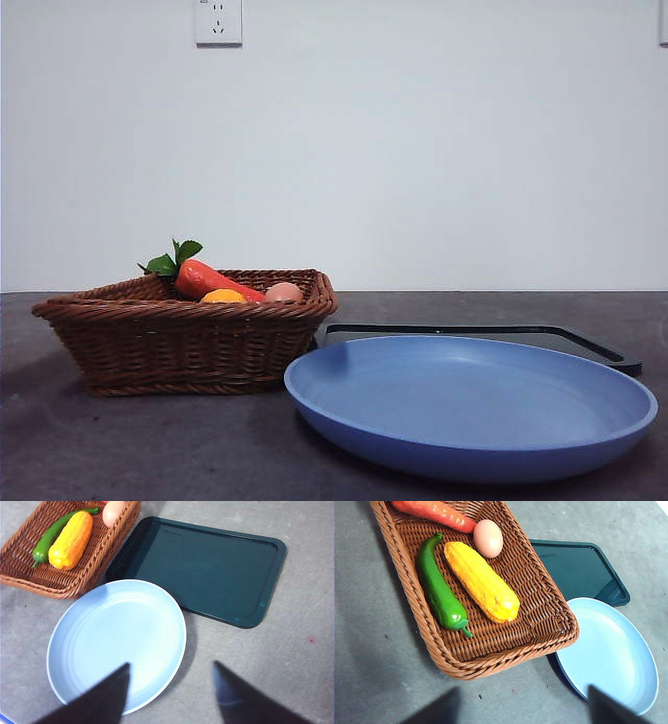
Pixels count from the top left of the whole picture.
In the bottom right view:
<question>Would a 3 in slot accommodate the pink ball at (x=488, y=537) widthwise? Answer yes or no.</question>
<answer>yes</answer>
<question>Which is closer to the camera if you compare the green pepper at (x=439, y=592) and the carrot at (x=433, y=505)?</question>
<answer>The green pepper is closest.</answer>
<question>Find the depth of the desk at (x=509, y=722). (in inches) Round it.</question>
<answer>Somewhere near 12 in.</answer>
